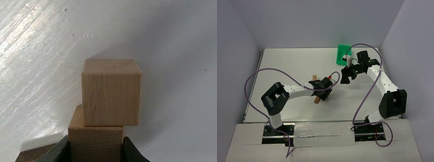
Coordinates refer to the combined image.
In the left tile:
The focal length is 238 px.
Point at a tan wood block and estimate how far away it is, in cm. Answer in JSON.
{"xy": [96, 146], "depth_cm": 12.8}
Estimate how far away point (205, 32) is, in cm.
13.5
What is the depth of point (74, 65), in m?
0.14
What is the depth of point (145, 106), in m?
0.15
